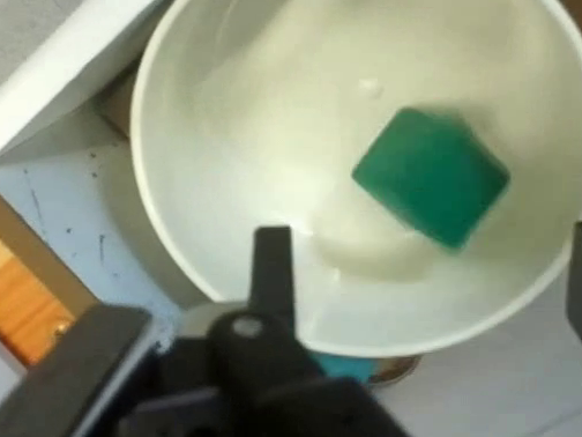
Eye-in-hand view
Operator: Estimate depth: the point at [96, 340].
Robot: Somewhere near 0.11 m.
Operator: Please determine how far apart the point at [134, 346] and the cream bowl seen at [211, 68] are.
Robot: My estimate is 0.16 m.
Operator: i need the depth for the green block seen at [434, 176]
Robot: That's 0.26 m.
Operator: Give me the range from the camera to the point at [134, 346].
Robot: Maybe 0.11 m.
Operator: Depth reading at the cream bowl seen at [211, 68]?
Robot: Around 0.26 m.
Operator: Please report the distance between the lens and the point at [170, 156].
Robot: About 0.25 m from the camera.
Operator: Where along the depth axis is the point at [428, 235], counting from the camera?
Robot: Maybe 0.26 m.
